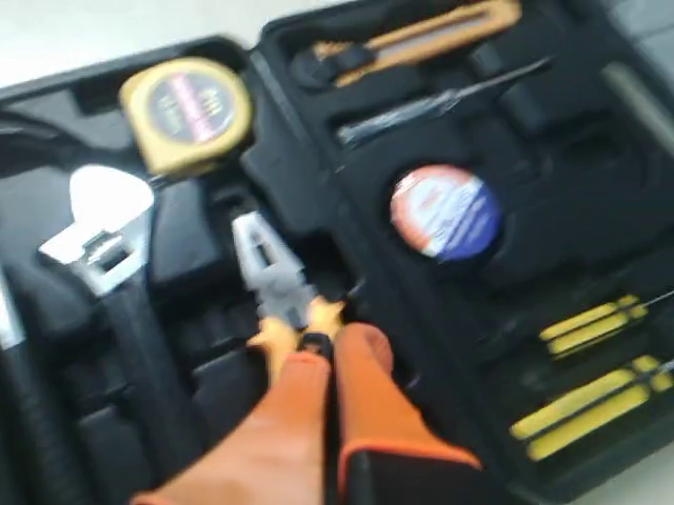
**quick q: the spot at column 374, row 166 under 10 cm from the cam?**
No

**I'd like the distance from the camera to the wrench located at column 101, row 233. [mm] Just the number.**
228

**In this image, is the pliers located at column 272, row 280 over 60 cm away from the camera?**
No

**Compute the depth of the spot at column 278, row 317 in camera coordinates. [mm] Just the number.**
230

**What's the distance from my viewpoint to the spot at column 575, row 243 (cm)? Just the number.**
26.0

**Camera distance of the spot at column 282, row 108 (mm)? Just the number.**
267

